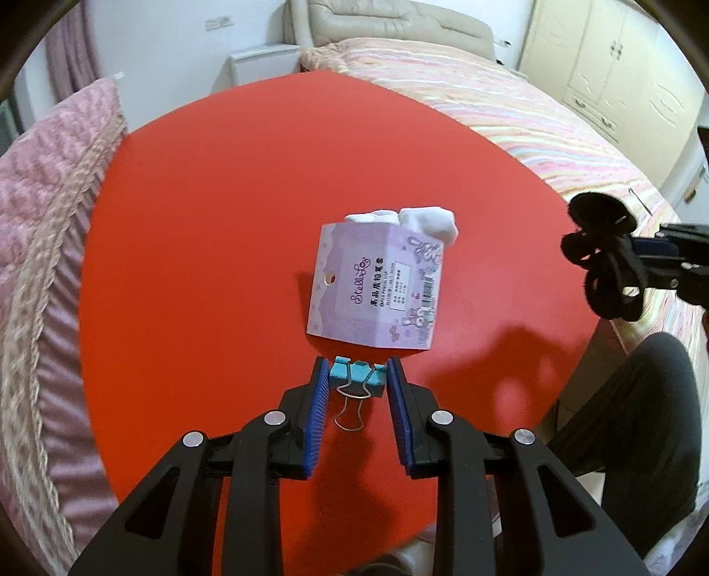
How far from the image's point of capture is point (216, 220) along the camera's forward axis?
7.82 inches

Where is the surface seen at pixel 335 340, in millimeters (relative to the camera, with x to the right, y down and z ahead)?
(-12, 23, 153)

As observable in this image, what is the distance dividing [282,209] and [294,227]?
0.084ft

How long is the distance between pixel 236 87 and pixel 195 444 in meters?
0.685

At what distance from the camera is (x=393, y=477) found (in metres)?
0.116

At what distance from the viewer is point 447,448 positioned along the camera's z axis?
6.6cm

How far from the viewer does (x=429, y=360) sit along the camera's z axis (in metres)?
0.150

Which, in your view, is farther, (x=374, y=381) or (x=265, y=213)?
(x=265, y=213)

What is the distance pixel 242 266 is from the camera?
17.6 cm

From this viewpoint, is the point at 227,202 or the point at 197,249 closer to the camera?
the point at 197,249

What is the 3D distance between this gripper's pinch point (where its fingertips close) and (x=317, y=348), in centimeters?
3.0

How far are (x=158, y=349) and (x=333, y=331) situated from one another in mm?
118

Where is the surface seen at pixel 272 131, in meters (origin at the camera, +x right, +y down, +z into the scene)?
(-0.108, -0.215, 0.287)

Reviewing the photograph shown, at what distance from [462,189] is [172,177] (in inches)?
12.50

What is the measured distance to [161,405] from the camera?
12.3 cm

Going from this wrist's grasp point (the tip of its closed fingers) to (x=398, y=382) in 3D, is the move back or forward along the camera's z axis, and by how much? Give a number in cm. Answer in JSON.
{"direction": "back", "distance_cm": 3.1}

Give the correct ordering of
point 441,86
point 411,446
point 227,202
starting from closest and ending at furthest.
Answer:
point 411,446, point 227,202, point 441,86

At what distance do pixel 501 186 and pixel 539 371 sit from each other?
20.5 centimetres

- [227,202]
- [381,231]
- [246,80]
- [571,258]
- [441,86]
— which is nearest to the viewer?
[571,258]

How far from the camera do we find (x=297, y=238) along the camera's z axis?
0.191m

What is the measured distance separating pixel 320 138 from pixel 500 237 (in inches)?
8.88

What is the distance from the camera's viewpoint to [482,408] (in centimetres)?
13.5

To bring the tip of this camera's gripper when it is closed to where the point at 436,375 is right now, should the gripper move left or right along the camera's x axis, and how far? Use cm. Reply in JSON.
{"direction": "right", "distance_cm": 4.5}

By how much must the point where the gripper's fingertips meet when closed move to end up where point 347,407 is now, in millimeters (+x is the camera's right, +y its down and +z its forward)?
(-5, 21, 4)

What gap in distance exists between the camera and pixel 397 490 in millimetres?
112

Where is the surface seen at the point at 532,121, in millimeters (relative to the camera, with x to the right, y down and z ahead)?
(583, -595, 619)

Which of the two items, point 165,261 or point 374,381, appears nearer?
point 374,381
